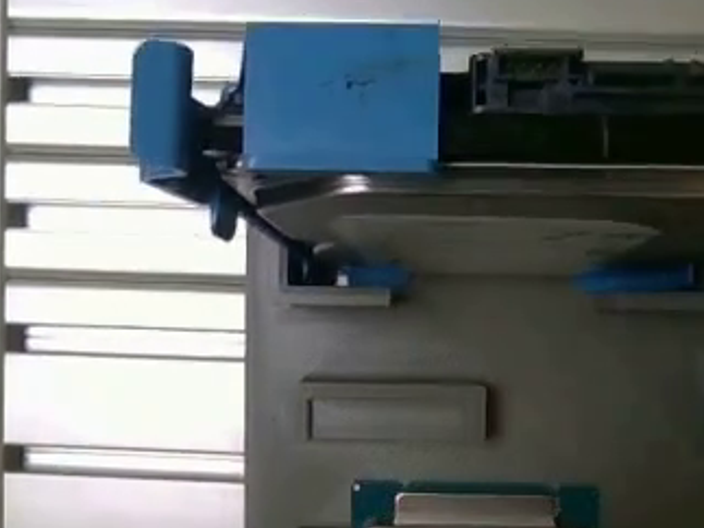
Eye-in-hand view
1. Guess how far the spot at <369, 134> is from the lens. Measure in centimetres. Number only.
11.3
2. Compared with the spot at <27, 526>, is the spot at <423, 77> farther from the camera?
nope
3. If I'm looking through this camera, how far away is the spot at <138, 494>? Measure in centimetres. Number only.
27.7
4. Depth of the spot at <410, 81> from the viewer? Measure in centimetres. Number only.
11.4
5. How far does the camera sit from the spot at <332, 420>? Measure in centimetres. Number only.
25.6
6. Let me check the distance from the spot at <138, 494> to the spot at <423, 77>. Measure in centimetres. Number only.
20.7
